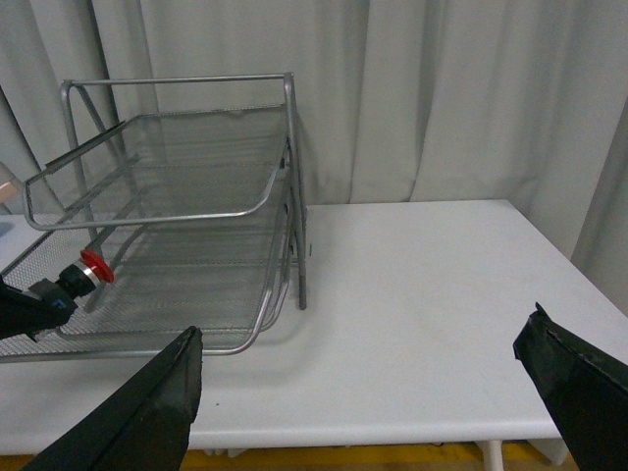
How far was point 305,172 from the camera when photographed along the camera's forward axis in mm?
716

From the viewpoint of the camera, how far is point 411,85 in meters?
0.626

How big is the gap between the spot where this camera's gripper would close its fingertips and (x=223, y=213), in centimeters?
28.9

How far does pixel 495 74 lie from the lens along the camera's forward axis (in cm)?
60.9

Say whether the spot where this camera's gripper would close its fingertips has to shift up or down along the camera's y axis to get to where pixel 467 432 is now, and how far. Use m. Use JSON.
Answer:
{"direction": "down", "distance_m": 0.155}

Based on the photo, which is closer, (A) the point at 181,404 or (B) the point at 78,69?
(A) the point at 181,404

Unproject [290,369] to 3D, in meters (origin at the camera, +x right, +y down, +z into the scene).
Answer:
(-0.025, 0.140, 0.422)

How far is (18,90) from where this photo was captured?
0.622 metres

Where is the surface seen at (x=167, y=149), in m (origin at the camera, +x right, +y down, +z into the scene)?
(-0.251, -0.154, 0.663)

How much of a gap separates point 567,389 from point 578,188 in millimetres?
716

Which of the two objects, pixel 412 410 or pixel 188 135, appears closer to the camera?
pixel 412 410

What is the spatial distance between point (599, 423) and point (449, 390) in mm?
348

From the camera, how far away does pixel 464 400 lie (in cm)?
38.4

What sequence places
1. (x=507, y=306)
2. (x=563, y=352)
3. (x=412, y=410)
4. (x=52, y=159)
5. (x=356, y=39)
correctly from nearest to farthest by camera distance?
(x=563, y=352) < (x=412, y=410) < (x=507, y=306) < (x=356, y=39) < (x=52, y=159)

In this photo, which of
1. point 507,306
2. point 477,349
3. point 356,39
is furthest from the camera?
point 356,39

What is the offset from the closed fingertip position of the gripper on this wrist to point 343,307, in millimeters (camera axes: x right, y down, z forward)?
(30, 65, 407)

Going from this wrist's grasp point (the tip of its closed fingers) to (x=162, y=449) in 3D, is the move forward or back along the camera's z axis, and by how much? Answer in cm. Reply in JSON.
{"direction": "back", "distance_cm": 2.2}

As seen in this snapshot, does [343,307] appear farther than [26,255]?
Yes

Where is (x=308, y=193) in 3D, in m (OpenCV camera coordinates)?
(-0.011, -0.088, 0.742)

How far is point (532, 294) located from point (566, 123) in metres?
0.316

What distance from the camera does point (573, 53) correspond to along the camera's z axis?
588mm

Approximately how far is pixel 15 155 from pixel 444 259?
0.757m

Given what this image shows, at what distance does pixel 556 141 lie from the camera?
65.8 cm

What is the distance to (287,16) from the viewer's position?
56.9 centimetres

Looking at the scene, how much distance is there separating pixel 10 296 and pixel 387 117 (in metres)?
0.566

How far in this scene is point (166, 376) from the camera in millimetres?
79
